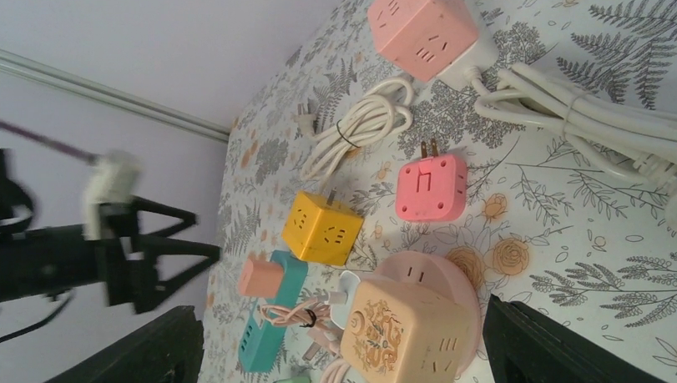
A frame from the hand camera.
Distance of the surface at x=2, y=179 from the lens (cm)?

28.5

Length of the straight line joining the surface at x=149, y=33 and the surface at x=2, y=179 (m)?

0.438

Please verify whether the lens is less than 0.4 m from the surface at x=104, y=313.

no

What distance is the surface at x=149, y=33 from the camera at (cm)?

62.8

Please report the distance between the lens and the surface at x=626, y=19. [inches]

9.0

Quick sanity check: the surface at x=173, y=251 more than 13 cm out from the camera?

yes

